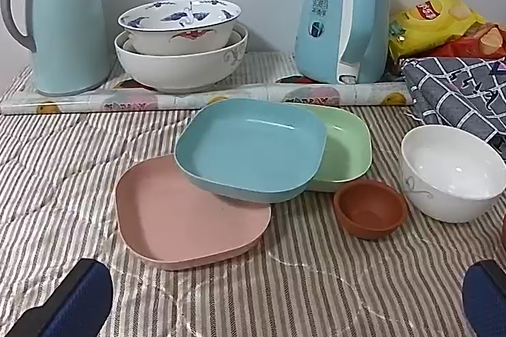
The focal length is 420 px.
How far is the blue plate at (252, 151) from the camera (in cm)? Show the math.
Real size: about 14.5 cm
Edges: (176, 142), (322, 158)
Apparent size = sqrt((322 - 176)^2 + (158 - 142)^2) = 147 px
Depth = focal length * real size / apparent size = 420 * 14.5 / 147 = 41.4 cm
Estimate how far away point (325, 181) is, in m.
0.421
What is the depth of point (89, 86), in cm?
57.4
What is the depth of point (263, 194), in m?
0.359
